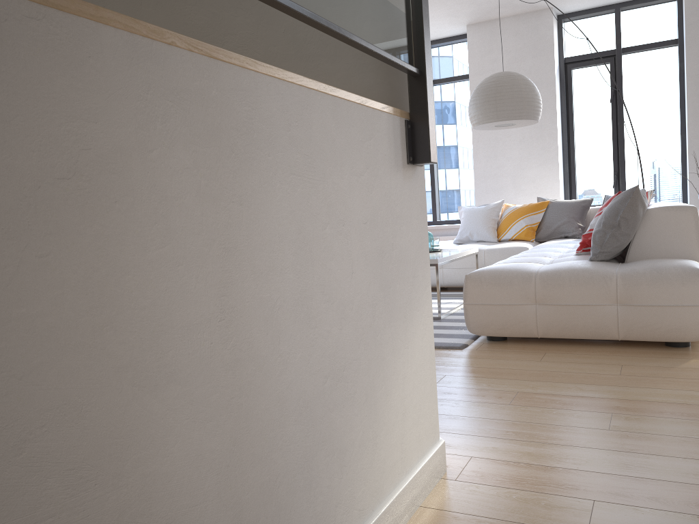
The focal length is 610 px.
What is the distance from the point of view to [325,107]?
1234mm

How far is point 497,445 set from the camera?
6.52 ft

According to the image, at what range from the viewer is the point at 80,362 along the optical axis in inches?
27.5

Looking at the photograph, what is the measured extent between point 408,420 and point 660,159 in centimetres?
652

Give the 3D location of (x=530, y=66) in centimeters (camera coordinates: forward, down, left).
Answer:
(702, -227, -210)

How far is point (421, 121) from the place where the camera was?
1638 mm

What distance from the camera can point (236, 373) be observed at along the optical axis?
0.96 m

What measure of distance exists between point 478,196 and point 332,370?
6.50m

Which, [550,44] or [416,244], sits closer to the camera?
[416,244]

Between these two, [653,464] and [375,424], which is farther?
[653,464]

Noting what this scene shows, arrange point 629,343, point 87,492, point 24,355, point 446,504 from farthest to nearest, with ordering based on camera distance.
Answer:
point 629,343
point 446,504
point 87,492
point 24,355

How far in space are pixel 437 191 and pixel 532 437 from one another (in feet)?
20.7

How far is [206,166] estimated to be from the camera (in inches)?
35.6

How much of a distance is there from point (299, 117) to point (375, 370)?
62cm

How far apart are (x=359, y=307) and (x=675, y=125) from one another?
22.2ft

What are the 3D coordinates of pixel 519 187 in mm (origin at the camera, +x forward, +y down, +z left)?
(7207, -882, -2028)

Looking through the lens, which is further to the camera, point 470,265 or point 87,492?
point 470,265

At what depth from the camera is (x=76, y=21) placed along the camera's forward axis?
71 cm

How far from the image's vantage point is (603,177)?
7215mm

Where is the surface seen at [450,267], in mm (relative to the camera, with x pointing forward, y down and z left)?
(5772, 49, -960)

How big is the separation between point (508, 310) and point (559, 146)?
428cm

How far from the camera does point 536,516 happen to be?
59.9 inches

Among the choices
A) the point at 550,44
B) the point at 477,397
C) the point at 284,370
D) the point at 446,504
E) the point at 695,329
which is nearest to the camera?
the point at 284,370
